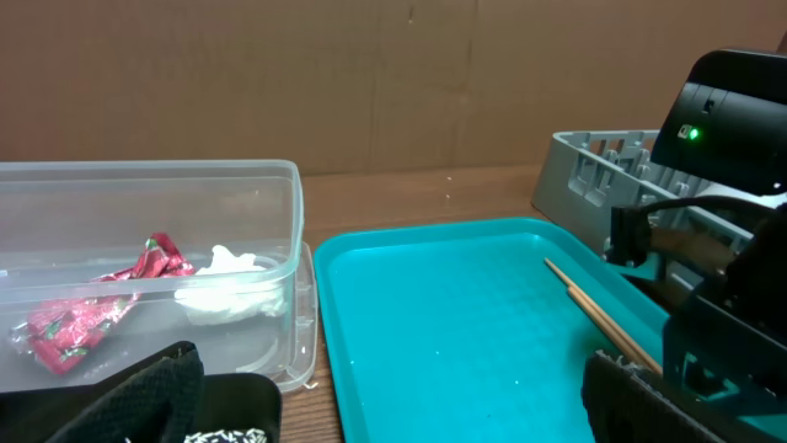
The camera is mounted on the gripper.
- Check: the red wrapper lies to the left of the end effector?
= Yes.
- how much to nudge the hand left or right for the white tissue
(in cm) Positive means right.
= -10.0
- Determine the left-right offset of the tray seen at column 462, row 339 from the fingertips. (in cm) Use signs: + is right.
= +5.8
- Find the distance between the white tissue and the camera. (in cm)
= 24.4
- Depth reading at the tray seen at column 462, row 339? (in cm)
= 33.7
- How far forward is the red wrapper, measured from the fingertips along where the gripper points? (in cm)
= 12.7
